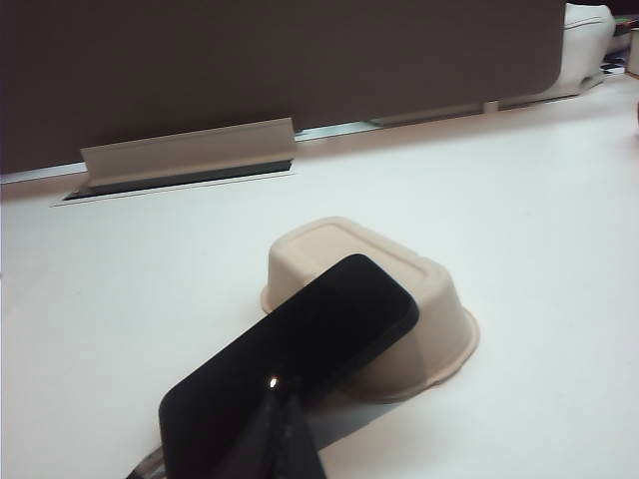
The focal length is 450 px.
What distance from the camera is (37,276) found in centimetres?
51.6

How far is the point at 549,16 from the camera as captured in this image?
650 millimetres

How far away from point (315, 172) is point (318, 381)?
44.8 cm

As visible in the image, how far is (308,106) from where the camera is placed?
0.745 metres

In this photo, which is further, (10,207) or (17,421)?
(10,207)

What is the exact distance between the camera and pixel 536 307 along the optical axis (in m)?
0.335

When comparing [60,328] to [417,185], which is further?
[417,185]

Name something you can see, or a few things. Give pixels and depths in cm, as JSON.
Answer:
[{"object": "upturned cream tray", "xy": [439, 330], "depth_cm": 29.4}]

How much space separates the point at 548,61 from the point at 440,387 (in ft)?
1.967

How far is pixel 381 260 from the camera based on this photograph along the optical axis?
0.335 m

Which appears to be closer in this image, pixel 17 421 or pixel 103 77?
pixel 17 421

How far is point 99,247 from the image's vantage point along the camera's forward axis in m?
0.556

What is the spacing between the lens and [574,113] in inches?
26.71

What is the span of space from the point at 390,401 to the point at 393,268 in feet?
0.293

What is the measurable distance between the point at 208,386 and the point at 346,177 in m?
0.395

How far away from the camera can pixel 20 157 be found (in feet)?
2.728

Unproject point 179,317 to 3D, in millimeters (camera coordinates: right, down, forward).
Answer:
(-129, 71, 402)

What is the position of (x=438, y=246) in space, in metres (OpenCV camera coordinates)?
(0.107, 0.009, 0.429)
